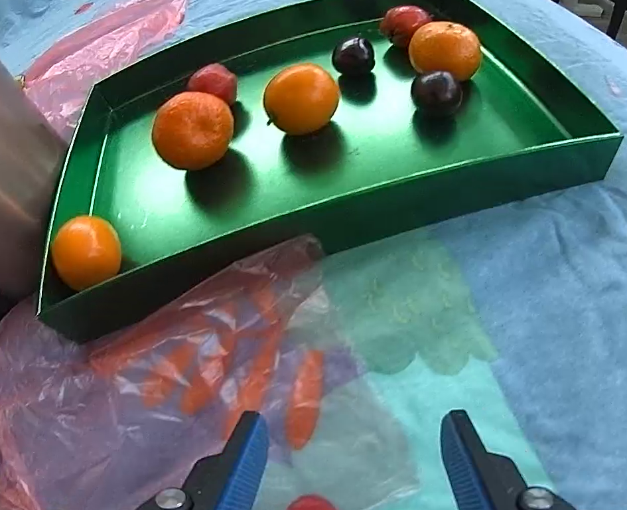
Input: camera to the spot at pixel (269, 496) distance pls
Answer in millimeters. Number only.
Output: 125
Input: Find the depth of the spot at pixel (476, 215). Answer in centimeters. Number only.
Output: 17.5
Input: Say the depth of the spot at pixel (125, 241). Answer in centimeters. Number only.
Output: 21.4
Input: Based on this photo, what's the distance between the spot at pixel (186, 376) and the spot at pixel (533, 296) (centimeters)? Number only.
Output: 14.2
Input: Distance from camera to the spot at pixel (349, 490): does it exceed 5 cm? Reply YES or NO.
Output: YES
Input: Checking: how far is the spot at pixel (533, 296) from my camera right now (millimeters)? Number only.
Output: 148
